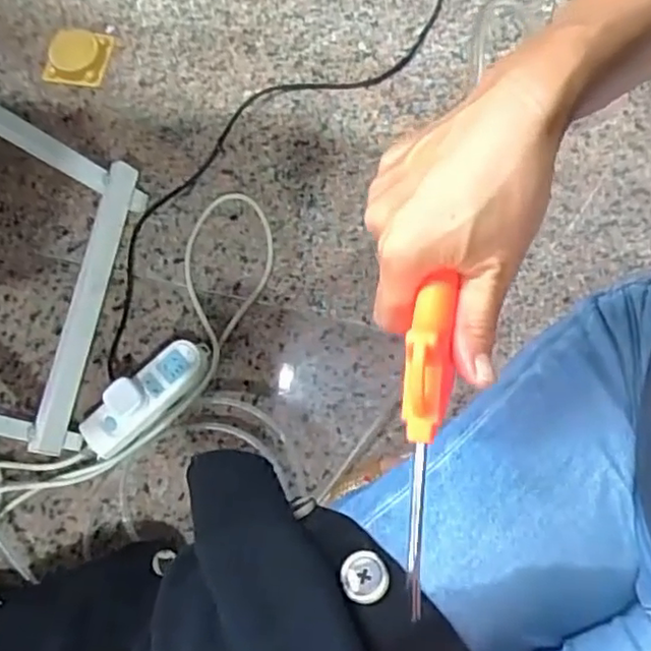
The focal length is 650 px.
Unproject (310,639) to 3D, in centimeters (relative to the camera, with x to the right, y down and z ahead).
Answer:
(-0.7, 15.8, 32.7)

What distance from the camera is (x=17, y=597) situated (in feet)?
2.30

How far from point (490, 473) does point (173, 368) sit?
46.8cm

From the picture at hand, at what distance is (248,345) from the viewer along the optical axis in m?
0.80

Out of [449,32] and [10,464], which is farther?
[449,32]

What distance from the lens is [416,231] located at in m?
0.28

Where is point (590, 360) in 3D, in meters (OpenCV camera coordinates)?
(0.171, 0.023, 0.417)

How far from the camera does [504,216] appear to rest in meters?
0.28

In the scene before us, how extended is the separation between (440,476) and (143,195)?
0.61 metres

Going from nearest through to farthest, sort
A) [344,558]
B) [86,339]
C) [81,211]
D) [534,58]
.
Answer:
1. [534,58]
2. [344,558]
3. [86,339]
4. [81,211]

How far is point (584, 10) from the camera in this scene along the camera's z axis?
0.28 m

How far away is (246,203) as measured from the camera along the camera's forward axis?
855 mm

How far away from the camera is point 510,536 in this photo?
0.37 m

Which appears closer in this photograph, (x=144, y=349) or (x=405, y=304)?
(x=405, y=304)

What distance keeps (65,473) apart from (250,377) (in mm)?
242

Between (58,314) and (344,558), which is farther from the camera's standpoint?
(58,314)

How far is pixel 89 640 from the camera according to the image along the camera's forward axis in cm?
67.6

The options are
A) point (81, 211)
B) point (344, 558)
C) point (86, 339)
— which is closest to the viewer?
point (344, 558)

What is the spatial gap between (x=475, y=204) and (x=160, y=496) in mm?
604

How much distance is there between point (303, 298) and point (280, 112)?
0.27 m

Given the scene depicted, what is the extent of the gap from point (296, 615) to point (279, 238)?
57.2cm

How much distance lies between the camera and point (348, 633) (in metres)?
0.33

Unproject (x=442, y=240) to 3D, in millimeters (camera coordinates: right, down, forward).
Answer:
(51, -37, 279)
